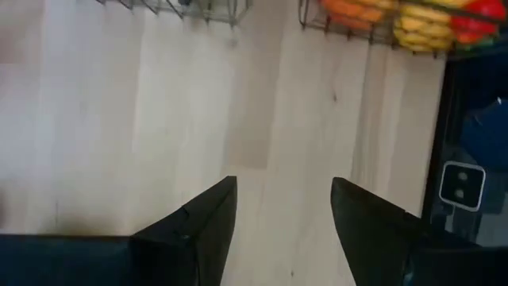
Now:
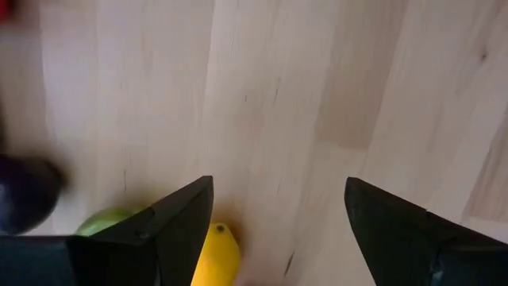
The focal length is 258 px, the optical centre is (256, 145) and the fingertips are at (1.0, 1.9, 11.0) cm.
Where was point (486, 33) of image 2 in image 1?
[333, 83]
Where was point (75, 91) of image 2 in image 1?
[13, 132]
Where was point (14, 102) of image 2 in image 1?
out of view
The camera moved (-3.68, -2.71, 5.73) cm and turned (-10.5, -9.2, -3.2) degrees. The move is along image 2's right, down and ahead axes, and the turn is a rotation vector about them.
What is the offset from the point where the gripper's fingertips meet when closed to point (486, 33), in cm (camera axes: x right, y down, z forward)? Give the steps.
Same point in image 1: (333, 83)
Lens distortion: small
Without the rotation = (333, 83) rotated by (10.5, 9.2, 3.2) degrees = (393, 30)
Parallax in x = 393 − 486 = -93 px
Pixels from centre = 393 − 256 = 137 px
Depth = (focal length × move right − pixels from centre × move ahead) / parallax = (258 × (-3.68) − 137 × 5.73) / (-93) = (-949.44 − 785.01) / (-93) = -1734.45 / (-93) = 18.7 cm
Right of the camera ≈ 16.9 cm
Down from the camera ≈ -8.2 cm
Offset = (right, down, depth) − fingertips = (16.9, -8.2, 18.7) − (1.0, 1.9, 11.0) = (15.9, -10.1, 7.7) cm
If I closed now, would that point be between the fingertips? no
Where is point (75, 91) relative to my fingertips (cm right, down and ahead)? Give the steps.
Same point in image 1: (13, 132)
Lens distortion: small
Without the rotation = (13, 132) rotated by (10.5, 9.2, 3.2) degrees = (78, 77)
Parallax in y = 77 − 91 = -14 px
Pixels from centre = 77 − 145 = -68 px
Depth = (focal length × move down − pixels from centre × move ahead) / parallax = (258 × (-2.71) − (-68) × 5.73) / (-14) = (-699.18 − (-389.64)) / (-14) = -309.54 / (-14) = 22.1 cm
Right of the camera ≈ -15.7 cm
Down from the camera ≈ -4.7 cm
Offset = (right, down, depth) − fingertips = (-15.7, -4.7, 22.1) − (1.0, 1.9, 11.0) = (-16.7, -6.6, 11.1) cm
If I closed now, would that point be between the fingertips? no
